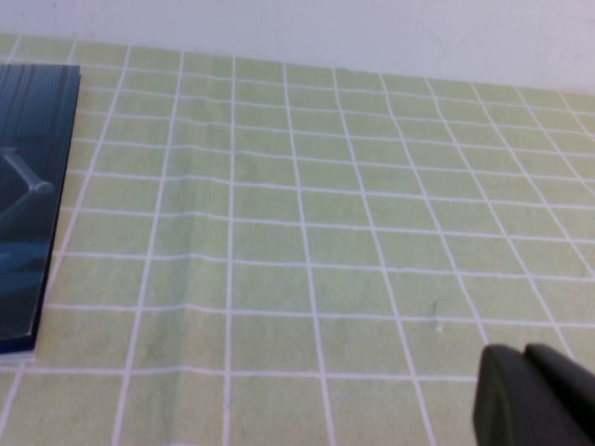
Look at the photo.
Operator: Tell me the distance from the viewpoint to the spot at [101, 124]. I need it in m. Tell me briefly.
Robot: Depth: 0.439 meters.
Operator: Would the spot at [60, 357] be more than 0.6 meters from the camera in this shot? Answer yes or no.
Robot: No
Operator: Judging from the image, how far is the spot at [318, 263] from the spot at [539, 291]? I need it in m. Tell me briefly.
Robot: Just about 0.144 meters.
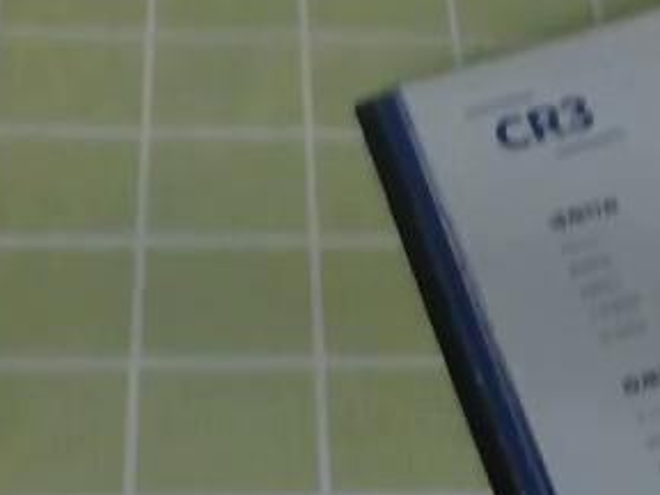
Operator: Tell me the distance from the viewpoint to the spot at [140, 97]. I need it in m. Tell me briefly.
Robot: Depth: 0.391 meters.
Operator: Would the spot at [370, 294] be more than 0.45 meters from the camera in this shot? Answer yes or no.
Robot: No
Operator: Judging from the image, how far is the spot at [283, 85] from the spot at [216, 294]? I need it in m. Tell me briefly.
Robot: Just about 0.076 meters.
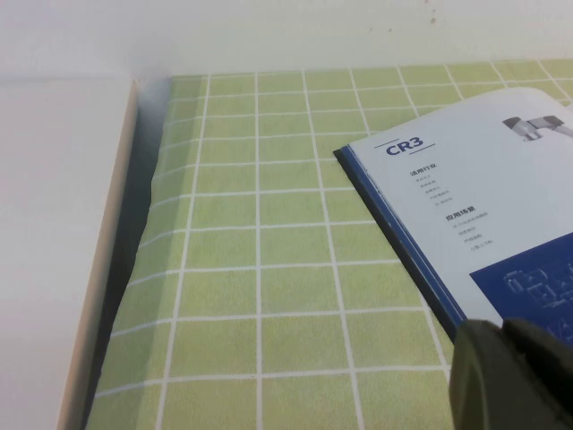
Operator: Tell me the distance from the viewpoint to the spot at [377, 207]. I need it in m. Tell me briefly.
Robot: Depth: 0.360 meters.
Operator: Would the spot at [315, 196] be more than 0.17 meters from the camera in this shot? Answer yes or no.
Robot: Yes
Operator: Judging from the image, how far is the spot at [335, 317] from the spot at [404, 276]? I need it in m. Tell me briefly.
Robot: Just about 0.054 meters.
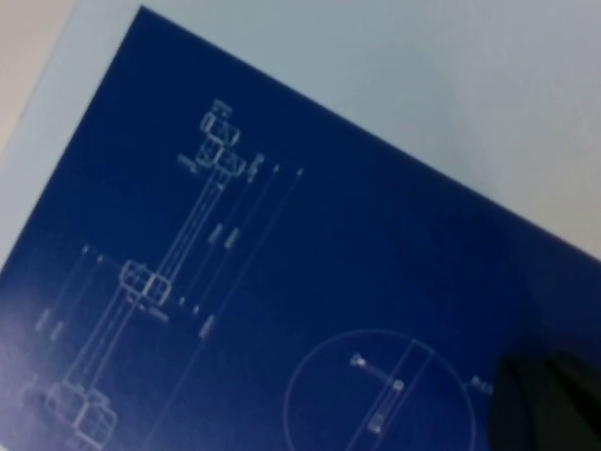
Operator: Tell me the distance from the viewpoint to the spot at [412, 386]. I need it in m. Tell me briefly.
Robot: Depth: 0.123 meters.
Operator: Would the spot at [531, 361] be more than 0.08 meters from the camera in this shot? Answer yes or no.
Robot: Yes
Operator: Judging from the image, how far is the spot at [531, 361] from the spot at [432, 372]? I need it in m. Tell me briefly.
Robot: Just about 0.019 meters.
